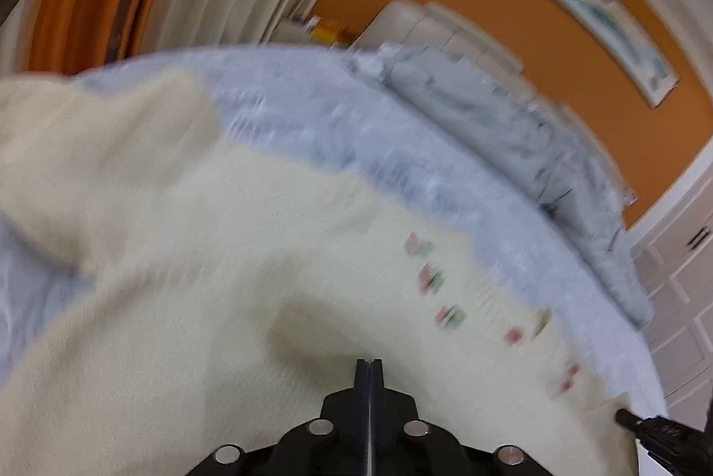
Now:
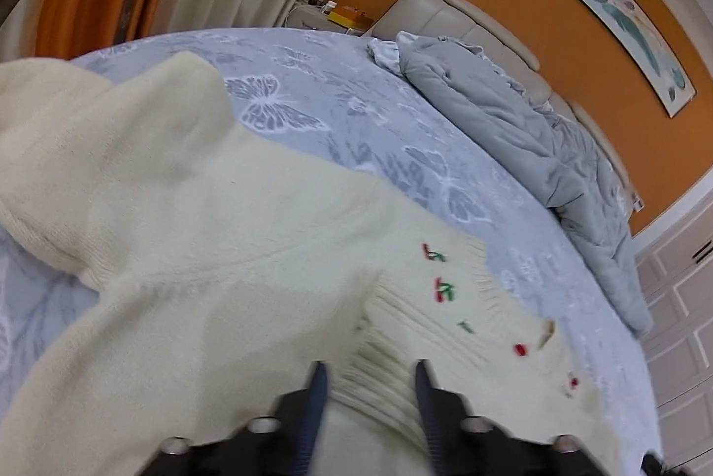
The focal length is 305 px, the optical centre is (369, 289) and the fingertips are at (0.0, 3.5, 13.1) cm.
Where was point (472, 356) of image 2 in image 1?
[463, 345]
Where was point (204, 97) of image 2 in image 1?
[193, 109]
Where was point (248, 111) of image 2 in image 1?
[237, 120]
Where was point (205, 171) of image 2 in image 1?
[194, 174]
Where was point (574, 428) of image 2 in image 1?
[575, 414]
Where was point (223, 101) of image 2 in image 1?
[212, 112]
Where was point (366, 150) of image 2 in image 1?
[352, 152]
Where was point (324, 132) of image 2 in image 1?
[311, 137]
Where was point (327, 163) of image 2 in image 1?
[312, 163]
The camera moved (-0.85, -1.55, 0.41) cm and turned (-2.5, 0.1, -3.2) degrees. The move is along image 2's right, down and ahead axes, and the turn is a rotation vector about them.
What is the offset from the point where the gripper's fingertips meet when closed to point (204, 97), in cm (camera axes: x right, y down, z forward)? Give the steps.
Same point in image 1: (193, 109)
Lens distortion: too large to triangulate
Estimated depth ≈ 13.9 cm
Right of the camera ≈ -10.2 cm
Down from the camera ≈ -11.8 cm
From the fingertips = (right, down, depth) - fingertips = (-10.2, -11.8, 13.9) - (0.0, 3.5, 13.1) = (-10.2, -15.3, 0.8) cm
Between the fingers? no
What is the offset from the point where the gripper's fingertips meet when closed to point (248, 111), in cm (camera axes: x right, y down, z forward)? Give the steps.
Same point in image 1: (237, 120)
Lens distortion: too large to triangulate
Estimated depth ≈ 22.5 cm
Right of the camera ≈ -11.0 cm
Down from the camera ≈ -16.1 cm
From the fingertips = (right, down, depth) - fingertips = (-11.0, -16.1, 22.5) - (0.0, 3.5, 13.1) = (-11.0, -19.6, 9.4) cm
Between the fingers? no
